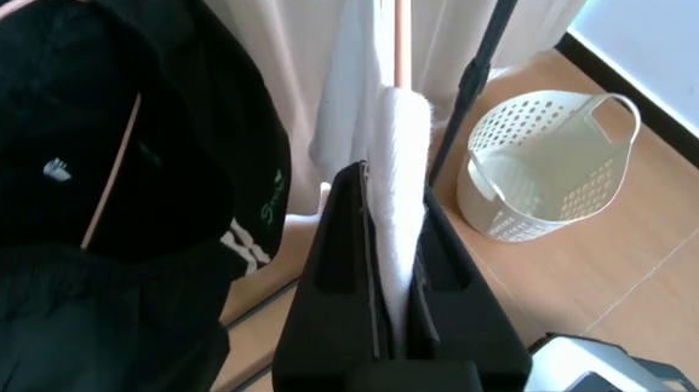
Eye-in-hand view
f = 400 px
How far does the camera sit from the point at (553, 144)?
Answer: Approx. 119.7cm.
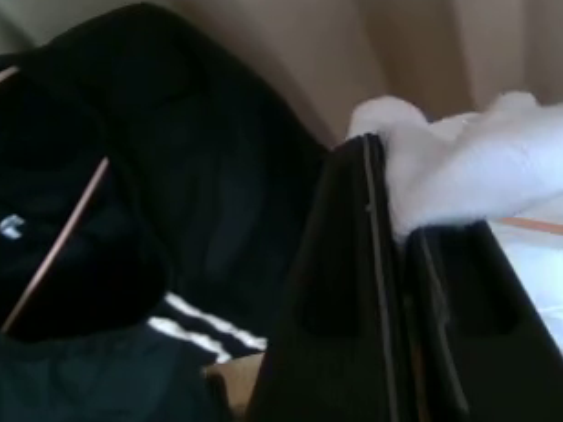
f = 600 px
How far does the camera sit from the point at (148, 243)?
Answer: Approx. 45.8cm.
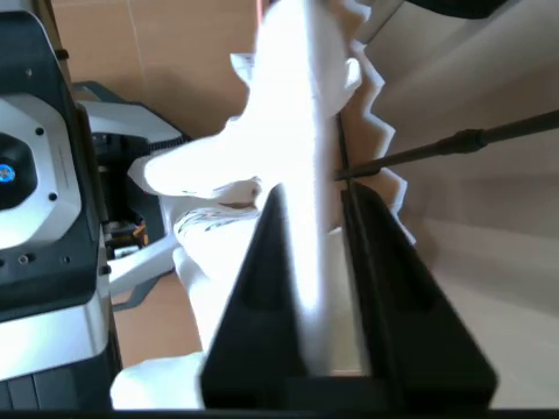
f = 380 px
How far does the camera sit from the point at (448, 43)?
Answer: Approx. 88.3cm.
